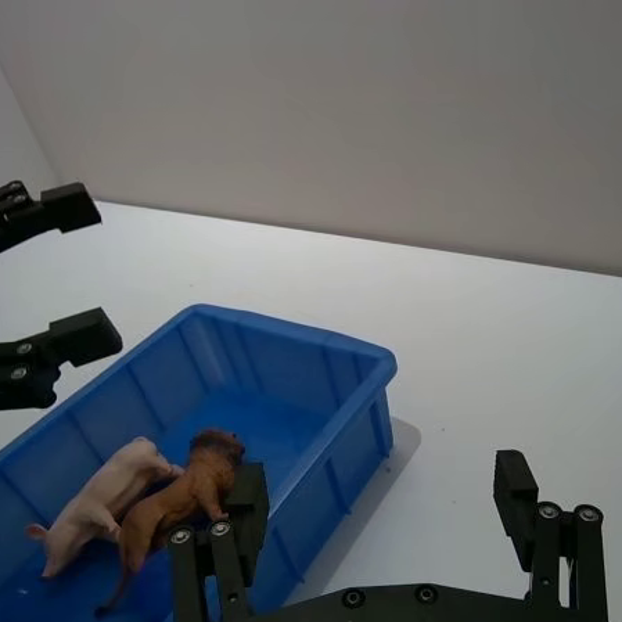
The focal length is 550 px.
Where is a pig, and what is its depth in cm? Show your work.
Pixel: (137, 464)
Edge pixels: (83, 488), (119, 532)
Size in pixels = √((119 - 83)² + (532 - 488)²) = 57 px
Physical size ≈ 3.3 cm
Distance = focal length · physical size / size in pixels = 550 · 3.3 / 57 = 31.8 cm
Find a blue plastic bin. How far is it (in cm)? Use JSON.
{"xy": [298, 388], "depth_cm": 38.5}
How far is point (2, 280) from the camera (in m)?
0.66
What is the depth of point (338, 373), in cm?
35.0
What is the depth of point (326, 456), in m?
0.27
